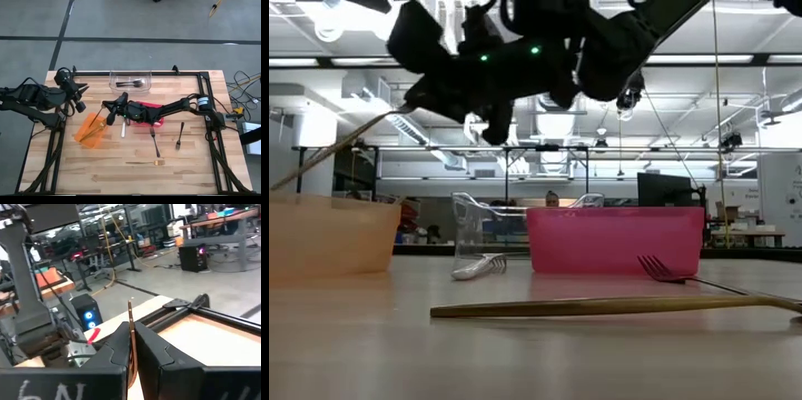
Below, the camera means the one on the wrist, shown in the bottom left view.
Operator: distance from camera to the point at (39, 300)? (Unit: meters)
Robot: 0.331m.
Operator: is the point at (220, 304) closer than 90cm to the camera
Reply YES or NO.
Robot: NO.
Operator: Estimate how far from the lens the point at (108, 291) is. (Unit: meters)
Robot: 3.624m.
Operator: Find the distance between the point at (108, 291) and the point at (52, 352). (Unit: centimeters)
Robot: 331.8cm.
